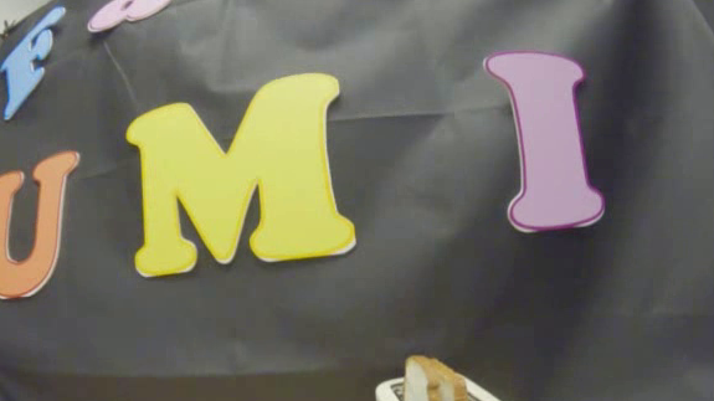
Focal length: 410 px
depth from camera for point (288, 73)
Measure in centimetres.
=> ~62.8 cm.
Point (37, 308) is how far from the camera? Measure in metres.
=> ~0.570 m.
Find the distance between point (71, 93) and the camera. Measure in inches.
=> ~26.6 in.
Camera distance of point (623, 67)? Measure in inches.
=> ~22.5 in.
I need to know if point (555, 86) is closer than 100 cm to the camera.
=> Yes.
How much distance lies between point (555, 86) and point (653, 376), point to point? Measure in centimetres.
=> ~54.8 cm.
